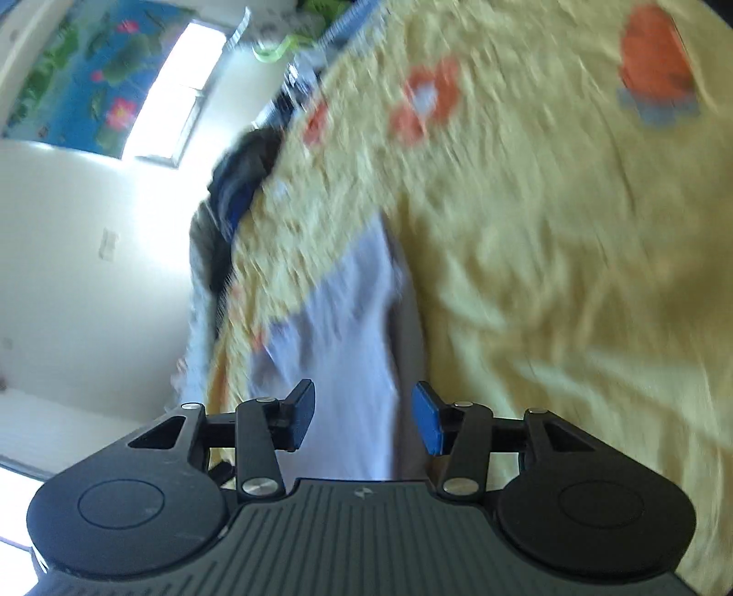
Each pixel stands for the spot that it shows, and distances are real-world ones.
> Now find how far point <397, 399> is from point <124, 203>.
222.5 cm
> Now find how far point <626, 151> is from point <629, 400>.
11.1 cm
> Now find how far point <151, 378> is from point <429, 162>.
233.9 cm
